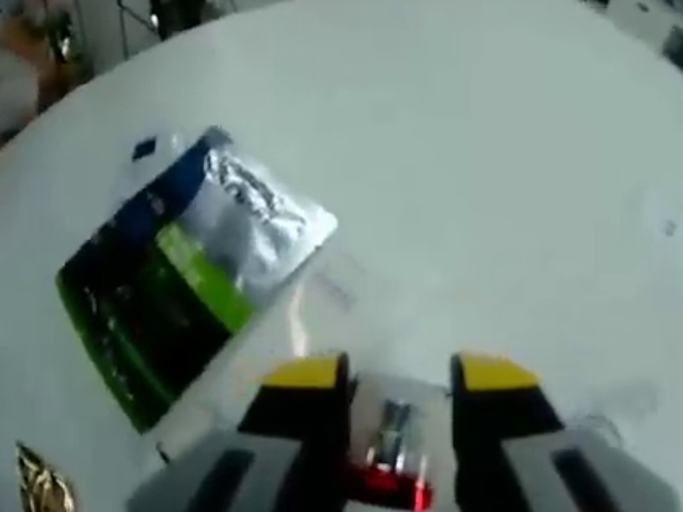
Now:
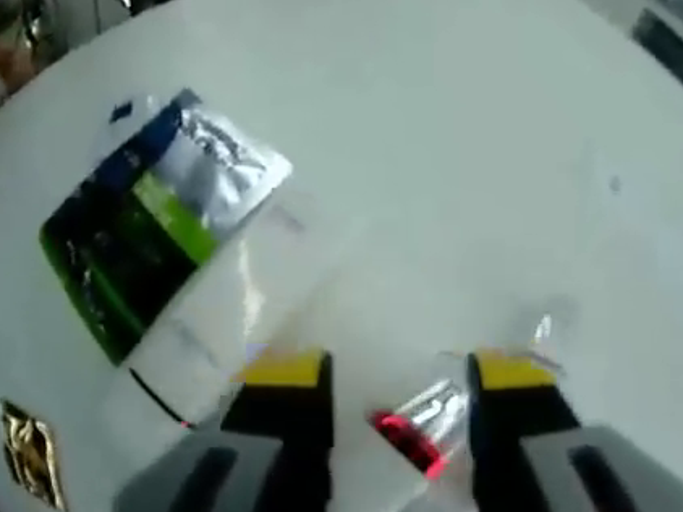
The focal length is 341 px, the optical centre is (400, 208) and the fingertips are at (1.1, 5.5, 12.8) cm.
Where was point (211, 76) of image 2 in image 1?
[239, 107]
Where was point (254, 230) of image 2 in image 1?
[298, 297]
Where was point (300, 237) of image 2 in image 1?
[348, 308]
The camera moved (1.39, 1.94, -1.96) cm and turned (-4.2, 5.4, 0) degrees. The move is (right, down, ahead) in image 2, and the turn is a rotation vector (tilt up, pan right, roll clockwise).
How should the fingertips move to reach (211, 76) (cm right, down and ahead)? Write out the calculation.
Same point in image 1: (239, 107)
Lens distortion: too large to triangulate
Depth ≈ 22.8 cm
Right of the camera ≈ -15.2 cm
Down from the camera ≈ -10.6 cm
From the fingertips = (right, down, depth) - fingertips = (-15.2, -10.6, 22.8) - (1.1, 5.5, 12.8) = (-16.3, -16.1, 10.0) cm
Between the fingers? no
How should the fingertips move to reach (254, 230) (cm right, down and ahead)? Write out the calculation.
Same point in image 1: (298, 297)
Lens distortion: too large to triangulate
Depth ≈ 16.5 cm
Right of the camera ≈ -7.6 cm
Down from the camera ≈ 1.2 cm
From the fingertips = (right, down, depth) - fingertips = (-7.6, 1.2, 16.5) - (1.1, 5.5, 12.8) = (-8.7, -4.3, 3.7) cm
Between the fingers? no
